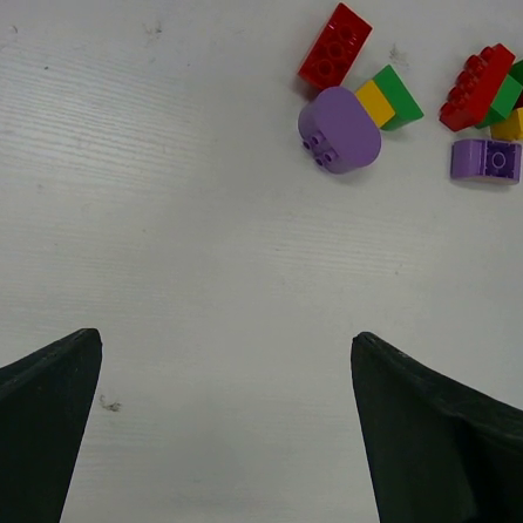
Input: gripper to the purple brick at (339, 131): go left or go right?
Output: right
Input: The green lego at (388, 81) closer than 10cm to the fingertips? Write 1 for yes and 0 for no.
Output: 0
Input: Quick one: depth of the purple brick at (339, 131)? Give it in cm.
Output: 32.8cm
